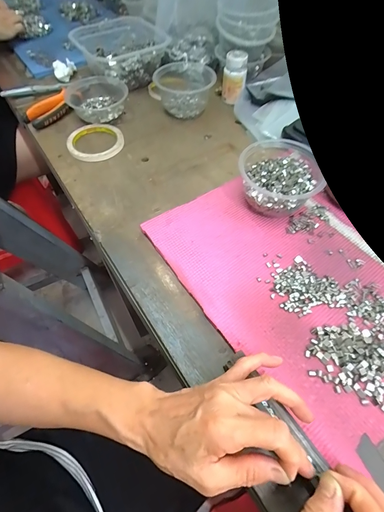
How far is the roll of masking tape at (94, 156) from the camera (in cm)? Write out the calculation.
Edges: (66, 143), (124, 143)
Physical size ~ 10.5 cm
Size in the image = 124 - 66 = 58 px
Focal length ~ 290 px
Distance from the camera = focal length * physical size / size in the image = 290 * 10.5 / 58 = 52.5 cm
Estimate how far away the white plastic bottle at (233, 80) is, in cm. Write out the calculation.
Edges: (237, 49), (232, 104)
Physical size ~ 10.9 cm
Size in the image = sqrt((237 - 232)**2 + (104 - 49)**2) = 55 px
Distance from the camera = focal length * physical size / size in the image = 290 * 10.9 / 55 = 57.5 cm
